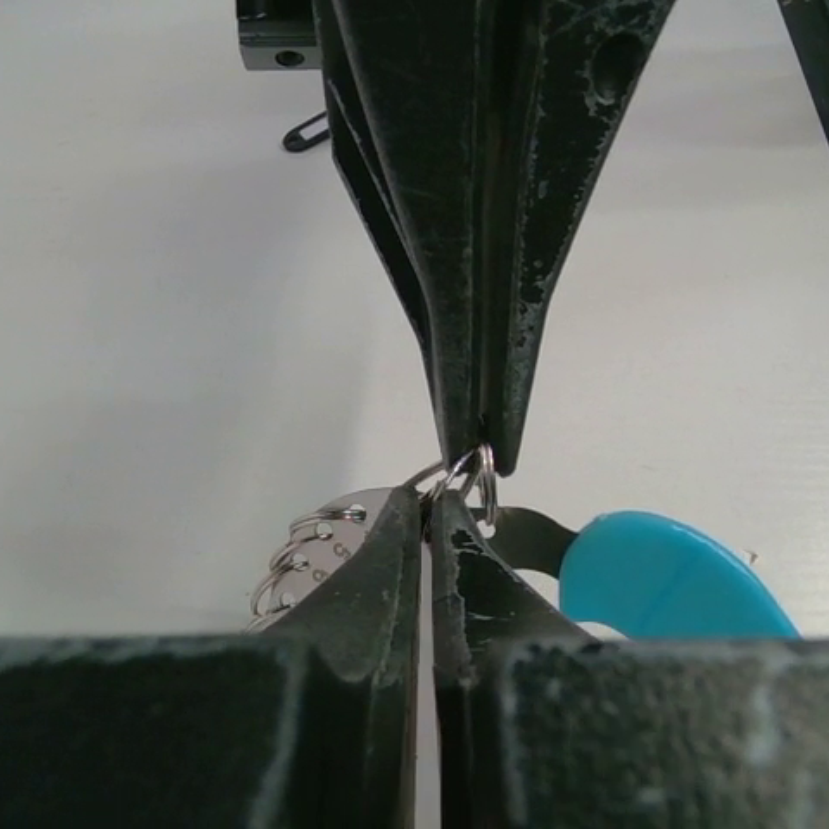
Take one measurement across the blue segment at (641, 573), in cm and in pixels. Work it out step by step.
Real span ≈ 3.7 cm
Endpoints: (560, 571), (755, 578)
Span in the image = sqrt((755 - 560)^2 + (578 - 571)^2) = 195 px
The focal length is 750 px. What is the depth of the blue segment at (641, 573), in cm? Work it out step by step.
Distance = focal length * real span / span in the image = 750 * 3.7 / 195 = 14.2 cm
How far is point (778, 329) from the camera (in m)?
0.30
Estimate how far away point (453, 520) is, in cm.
12.2
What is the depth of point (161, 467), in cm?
29.9
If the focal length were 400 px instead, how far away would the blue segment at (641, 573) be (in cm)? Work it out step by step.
Distance = focal length * real span / span in the image = 400 * 3.7 / 195 = 7.6 cm
